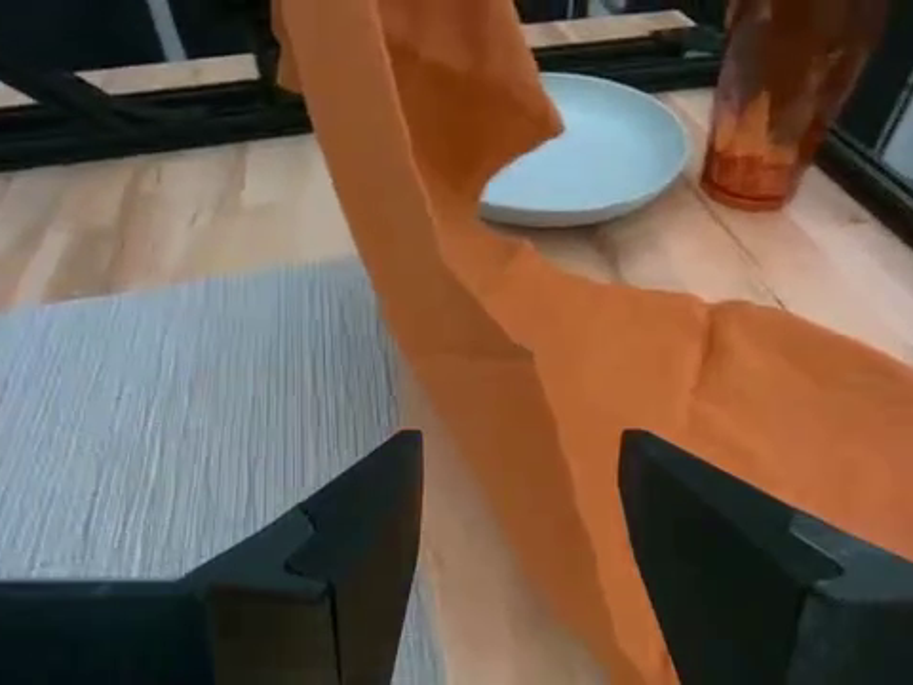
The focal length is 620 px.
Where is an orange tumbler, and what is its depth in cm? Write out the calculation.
Position in the image: (797, 46)
Edges: (717, 90), (839, 109)
Apparent span = sqrt((839 - 717)^2 + (109 - 90)^2) = 123 px
Real span: about 6.9 cm
Distance = focal length * real span / apparent span = 620 * 6.9 / 123 = 34.8 cm
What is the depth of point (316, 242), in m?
0.397
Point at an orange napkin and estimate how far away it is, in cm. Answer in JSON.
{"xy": [558, 360], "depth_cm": 30.1}
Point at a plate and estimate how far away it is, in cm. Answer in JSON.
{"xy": [592, 177], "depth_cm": 43.3}
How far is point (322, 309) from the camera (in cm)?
35.2
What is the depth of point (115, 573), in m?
0.244
